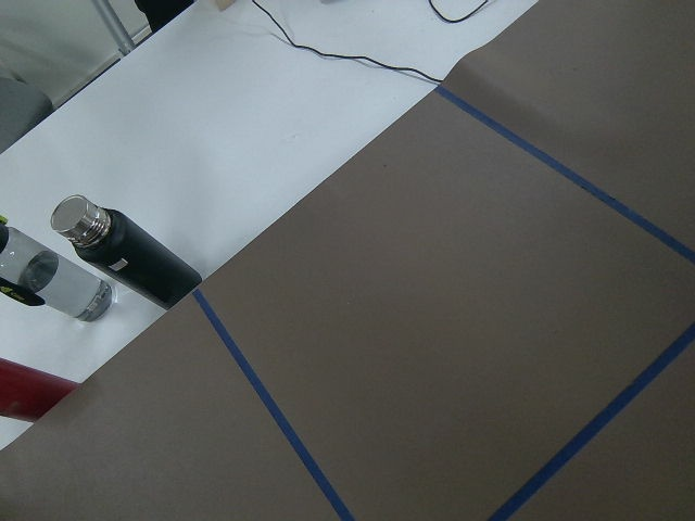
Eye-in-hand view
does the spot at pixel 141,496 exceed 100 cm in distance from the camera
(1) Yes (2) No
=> 2
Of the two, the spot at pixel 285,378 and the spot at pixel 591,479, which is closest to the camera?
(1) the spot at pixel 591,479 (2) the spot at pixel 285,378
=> 1
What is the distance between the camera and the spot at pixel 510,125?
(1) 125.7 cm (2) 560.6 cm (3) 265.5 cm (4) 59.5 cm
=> 4
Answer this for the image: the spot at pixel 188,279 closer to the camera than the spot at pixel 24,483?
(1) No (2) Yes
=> 1
